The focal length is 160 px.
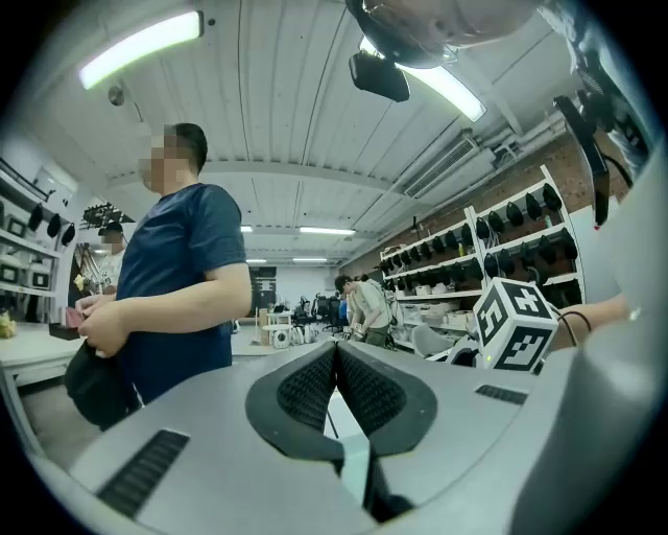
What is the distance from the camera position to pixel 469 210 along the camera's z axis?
1547 mm

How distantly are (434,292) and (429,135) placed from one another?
2.179 meters

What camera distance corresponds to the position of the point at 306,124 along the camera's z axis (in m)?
1.417

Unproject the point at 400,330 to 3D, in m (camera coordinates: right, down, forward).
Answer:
(1.285, 1.262, 2.801)

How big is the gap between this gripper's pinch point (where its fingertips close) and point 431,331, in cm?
161.0

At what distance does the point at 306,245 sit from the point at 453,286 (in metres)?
4.075

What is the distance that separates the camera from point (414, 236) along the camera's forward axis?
10.533 ft

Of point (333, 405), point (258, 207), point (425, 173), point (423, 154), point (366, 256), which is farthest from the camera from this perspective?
point (366, 256)

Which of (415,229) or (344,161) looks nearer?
(344,161)

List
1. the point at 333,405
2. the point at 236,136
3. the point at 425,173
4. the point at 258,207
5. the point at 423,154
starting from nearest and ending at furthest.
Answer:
1. the point at 333,405
2. the point at 236,136
3. the point at 423,154
4. the point at 425,173
5. the point at 258,207

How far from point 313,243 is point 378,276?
222.5 centimetres

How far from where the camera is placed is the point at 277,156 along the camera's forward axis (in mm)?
1818

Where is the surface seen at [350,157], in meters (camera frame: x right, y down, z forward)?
(0.227, -1.505, 1.939)

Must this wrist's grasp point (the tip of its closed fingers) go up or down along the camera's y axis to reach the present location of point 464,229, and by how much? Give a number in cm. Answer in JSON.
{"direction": "up", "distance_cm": 49.5}

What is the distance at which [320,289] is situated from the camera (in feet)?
17.159

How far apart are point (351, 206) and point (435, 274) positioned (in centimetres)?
212.1

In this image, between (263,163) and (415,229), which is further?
(415,229)

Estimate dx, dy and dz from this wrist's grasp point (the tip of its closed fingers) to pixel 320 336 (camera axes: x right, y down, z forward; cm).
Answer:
(-37.7, 200.2, 419.6)

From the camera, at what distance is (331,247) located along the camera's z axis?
522.3cm

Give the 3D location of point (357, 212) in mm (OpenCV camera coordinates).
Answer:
(540, -1209, 3482)

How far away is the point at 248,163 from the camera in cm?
177.1

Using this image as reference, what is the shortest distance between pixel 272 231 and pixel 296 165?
7.115 feet

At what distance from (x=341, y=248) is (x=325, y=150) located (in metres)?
3.547

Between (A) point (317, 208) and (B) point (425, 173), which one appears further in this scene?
(A) point (317, 208)

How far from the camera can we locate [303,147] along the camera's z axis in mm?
1738

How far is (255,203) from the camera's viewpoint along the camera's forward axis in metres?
2.798

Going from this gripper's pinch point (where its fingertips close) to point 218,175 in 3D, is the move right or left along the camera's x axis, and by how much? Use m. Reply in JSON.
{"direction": "left", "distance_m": 1.561}
